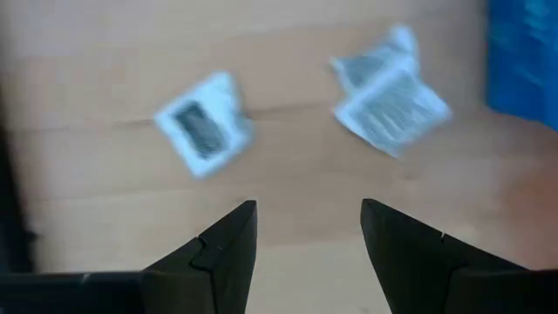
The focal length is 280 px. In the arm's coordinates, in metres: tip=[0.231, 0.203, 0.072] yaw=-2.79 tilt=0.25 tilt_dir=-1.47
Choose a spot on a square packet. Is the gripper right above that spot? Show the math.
Square packet: pixel (206, 126)
Spot straight below the gripper: (289, 175)
Error right in the image ≈ -0.053 m
Error up in the image ≈ 0.033 m
Image right, in the arm's axes = (cos(yaw), sin(yaw)) = (cos(-2.79), sin(-2.79)) = (-0.939, -0.344)
Image up, in the arm's axes = (-sin(yaw), cos(yaw)) = (0.344, -0.939)
Move = error right * image right + error up * image up = -0.053 * (-0.939, -0.344) + 0.033 * (0.344, -0.939) = (0.061, -0.013) m
New position = tip + move = (0.231, 0.203) + (0.061, -0.013) = (0.292, 0.190) m
Length of the move = sqrt(0.061^2 + (-0.013)^2) = 0.062 m
Lined up (within 0.02 m)? 0.062 >= 0.02, so no
